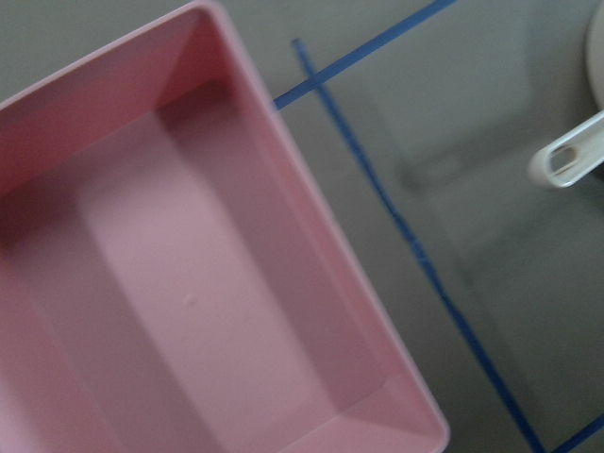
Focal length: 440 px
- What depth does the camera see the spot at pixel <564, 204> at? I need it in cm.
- 39.2 centimetres
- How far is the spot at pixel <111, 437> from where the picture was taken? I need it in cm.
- 35.5 centimetres
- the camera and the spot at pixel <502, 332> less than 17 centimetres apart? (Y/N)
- N
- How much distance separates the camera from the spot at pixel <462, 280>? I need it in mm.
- 385 millimetres
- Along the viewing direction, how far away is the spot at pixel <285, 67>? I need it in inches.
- 14.6 inches
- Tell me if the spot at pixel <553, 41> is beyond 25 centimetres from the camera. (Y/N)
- Y
